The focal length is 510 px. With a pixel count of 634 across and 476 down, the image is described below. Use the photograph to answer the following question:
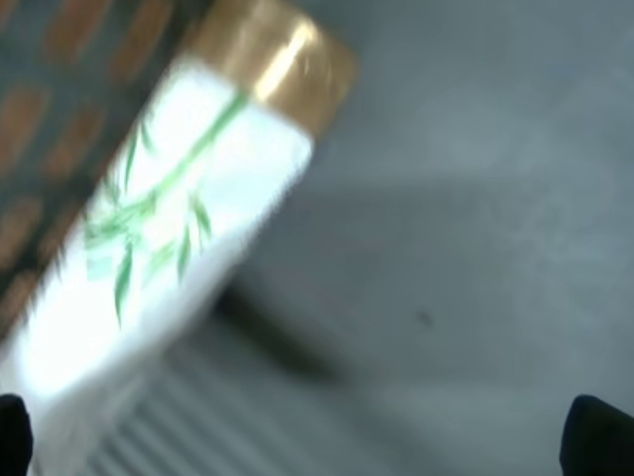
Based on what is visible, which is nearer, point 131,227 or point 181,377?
point 131,227

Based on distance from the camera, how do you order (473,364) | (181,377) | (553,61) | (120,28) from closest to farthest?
(120,28) → (553,61) → (473,364) → (181,377)

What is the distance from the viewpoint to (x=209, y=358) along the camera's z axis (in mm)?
205

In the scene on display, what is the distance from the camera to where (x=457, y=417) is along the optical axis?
0.191 meters

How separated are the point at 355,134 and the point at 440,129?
29 mm

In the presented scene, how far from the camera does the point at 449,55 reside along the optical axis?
17.1 centimetres

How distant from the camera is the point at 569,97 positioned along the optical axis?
166 millimetres

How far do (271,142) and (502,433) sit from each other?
0.136 m

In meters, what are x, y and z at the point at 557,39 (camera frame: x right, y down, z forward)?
(0.076, -0.063, 0.164)

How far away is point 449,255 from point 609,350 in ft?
0.204

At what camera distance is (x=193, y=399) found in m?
0.209

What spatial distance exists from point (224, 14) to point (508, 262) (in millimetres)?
123

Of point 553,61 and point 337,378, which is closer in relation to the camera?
point 553,61

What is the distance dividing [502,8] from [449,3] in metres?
0.017

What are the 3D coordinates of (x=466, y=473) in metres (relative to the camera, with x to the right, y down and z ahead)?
(0.057, 0.090, 0.194)

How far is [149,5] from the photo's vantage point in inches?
5.34

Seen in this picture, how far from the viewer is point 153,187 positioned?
0.147 meters

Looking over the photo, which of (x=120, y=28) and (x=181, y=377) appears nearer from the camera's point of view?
(x=120, y=28)

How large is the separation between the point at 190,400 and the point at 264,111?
5.09 inches

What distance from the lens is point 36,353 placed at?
15.8 centimetres

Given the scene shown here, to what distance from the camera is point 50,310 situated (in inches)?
6.15

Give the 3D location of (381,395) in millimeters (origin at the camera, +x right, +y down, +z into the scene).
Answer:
(25, 61, 195)

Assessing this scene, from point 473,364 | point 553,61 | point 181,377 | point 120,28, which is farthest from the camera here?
point 181,377
